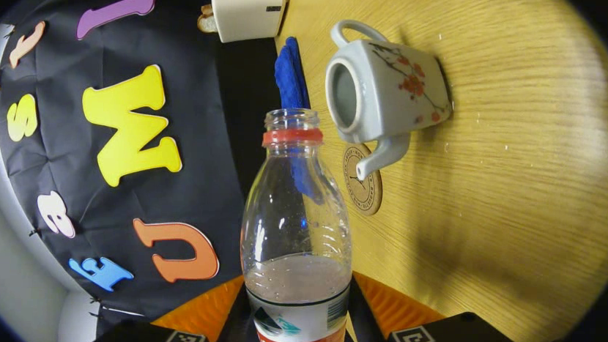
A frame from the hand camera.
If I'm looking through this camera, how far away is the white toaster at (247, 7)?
320 millimeters

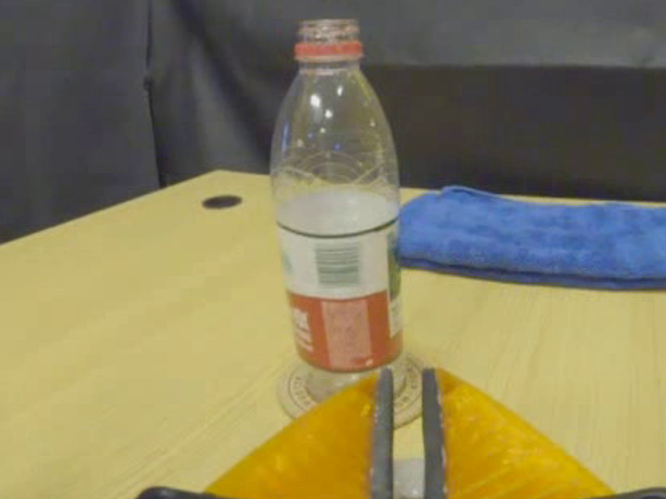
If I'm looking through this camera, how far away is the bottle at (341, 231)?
219 millimeters

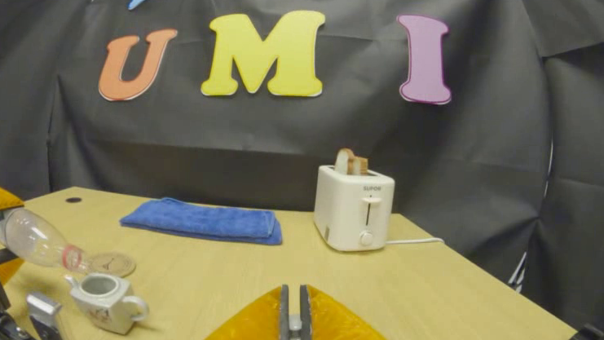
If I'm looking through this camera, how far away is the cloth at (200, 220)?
533 millimeters

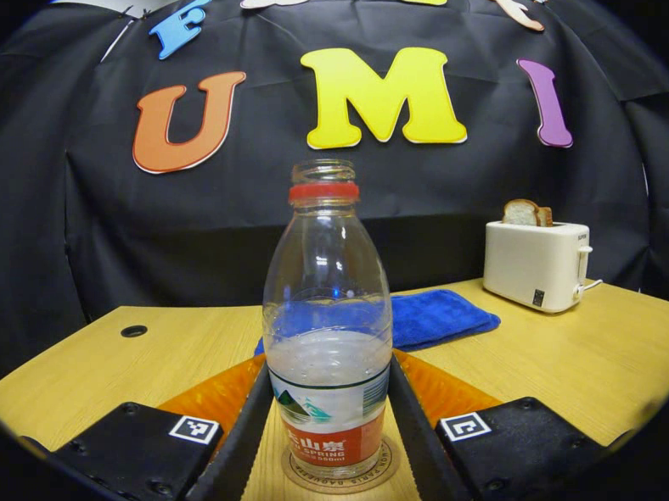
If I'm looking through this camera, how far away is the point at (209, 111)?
481 millimeters

